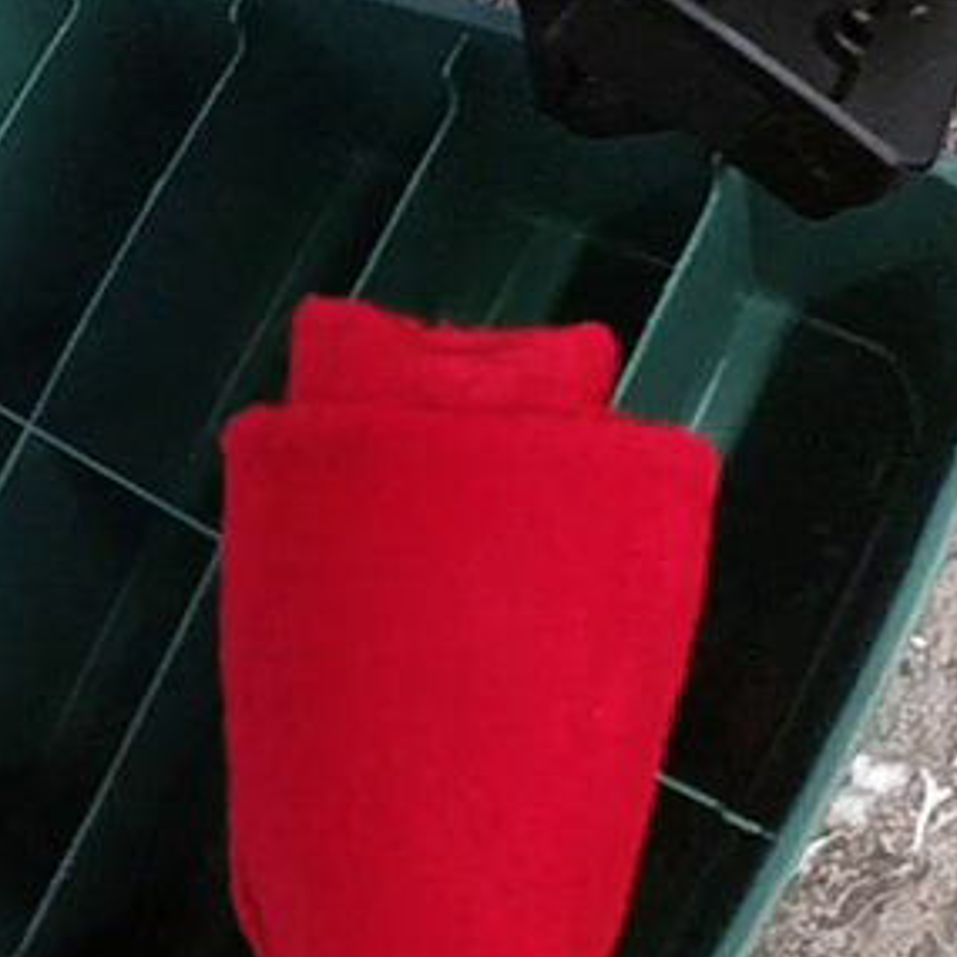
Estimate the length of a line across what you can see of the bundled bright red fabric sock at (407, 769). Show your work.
Physical size: about 3.0 cm
Opposite edges: (230, 753), (652, 793)
Apparent size = sqrt((652 - 230)^2 + (793 - 753)^2) = 424 px
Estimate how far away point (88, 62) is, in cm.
29.4
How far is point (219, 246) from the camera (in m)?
0.284
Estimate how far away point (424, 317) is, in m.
0.266
